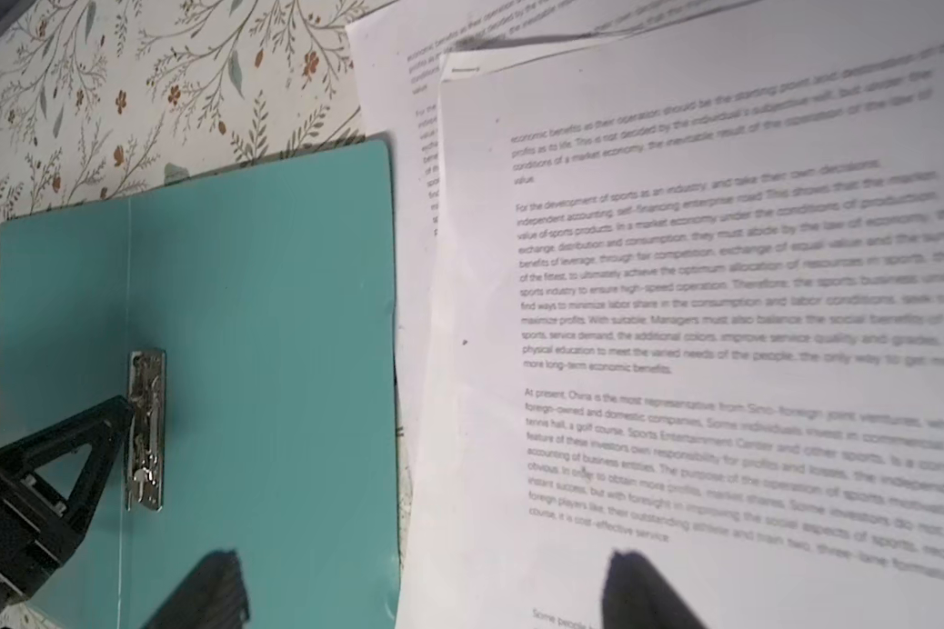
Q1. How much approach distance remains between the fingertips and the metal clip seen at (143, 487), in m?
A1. 0.239 m.

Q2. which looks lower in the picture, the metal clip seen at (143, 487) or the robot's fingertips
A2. The robot's fingertips.

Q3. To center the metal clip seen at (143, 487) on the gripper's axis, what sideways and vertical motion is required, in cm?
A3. Left: 18.6 cm; down: 24.0 cm.

